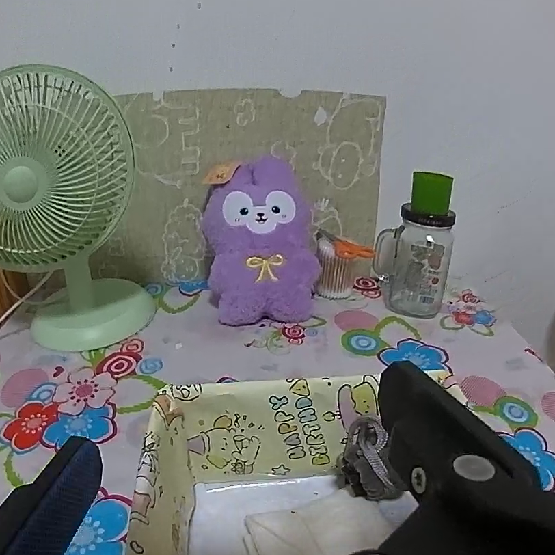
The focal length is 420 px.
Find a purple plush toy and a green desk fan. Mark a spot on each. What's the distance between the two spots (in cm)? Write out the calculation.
Purple plush toy: at (260, 243), depth ≈ 50.0 cm
Green desk fan: at (37, 199), depth ≈ 33.7 cm
Offset in the image plane ≈ 20.5 cm
Depth offset = 50.0 - 33.7 = 16.3 cm
Total distance = sqrt(offset in the image plane^2 + depth offset^2) = sqrt(20.5^2 + 16.3^2) = 26.2 cm
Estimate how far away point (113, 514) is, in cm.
27.6
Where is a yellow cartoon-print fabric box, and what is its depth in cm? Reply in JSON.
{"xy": [160, 499], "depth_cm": 20.2}
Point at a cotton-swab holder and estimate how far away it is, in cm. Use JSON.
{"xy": [338, 271], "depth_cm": 57.0}
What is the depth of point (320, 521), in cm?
24.5
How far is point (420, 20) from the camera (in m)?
0.477
